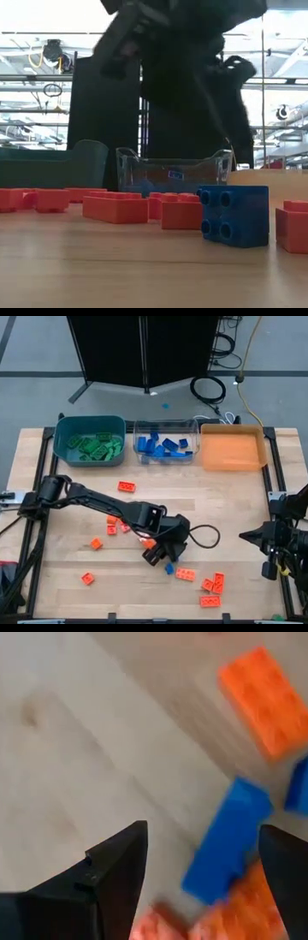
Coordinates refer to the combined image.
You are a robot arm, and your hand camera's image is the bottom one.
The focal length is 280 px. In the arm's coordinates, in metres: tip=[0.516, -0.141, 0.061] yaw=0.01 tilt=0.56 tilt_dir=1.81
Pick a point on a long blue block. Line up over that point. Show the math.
Long blue block: at (225, 840)
Where the gripper would land: (212, 837)
Gap right in the picture ~ 0.007 m
Gap up in the picture ~ -0.001 m
Picture right, in the arm's axes = (cos(yaw), sin(yaw)) = (cos(0.01), sin(0.01)) = (1.000, 0.010)
Picture up, in the arm's axes = (-sin(yaw), cos(yaw)) = (-0.010, 1.000)
Move = gap right * picture right + gap up * picture up = 0.007 * (1.000, 0.010) + (-0.001) * (-0.010, 1.000) = (0.007, -0.001) m
Goal = tip + move = (0.516, -0.141) + (0.007, -0.001) = (0.523, -0.142) m
Distance to move = sqrt(0.007**2 + (-0.001)**2) = 0.007 m
Lined up to begin with (within 0.02 m)? 0.007 < 0.02, so yes
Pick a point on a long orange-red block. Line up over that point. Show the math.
Long orange-red block: at (268, 701)
Where the gripper would land: (212, 837)
Gap right in the picture ~ 0.034 m
Gap up in the picture ~ 0.076 m
Picture right, in the arm's axes = (cos(yaw), sin(yaw)) = (cos(0.01), sin(0.01)) = (1.000, 0.010)
Picture up, in the arm's axes = (-sin(yaw), cos(yaw)) = (-0.010, 1.000)
Move = gap right * picture right + gap up * picture up = 0.034 * (1.000, 0.010) + 0.076 * (-0.010, 1.000) = (0.033, 0.076) m
Goal = tip + move = (0.516, -0.141) + (0.033, 0.076) = (0.549, -0.065) m
Distance to move = sqrt(0.033**2 + 0.076**2) = 0.083 m
Lined up to begin with (within 0.02 m)? 0.083 >= 0.02, so no
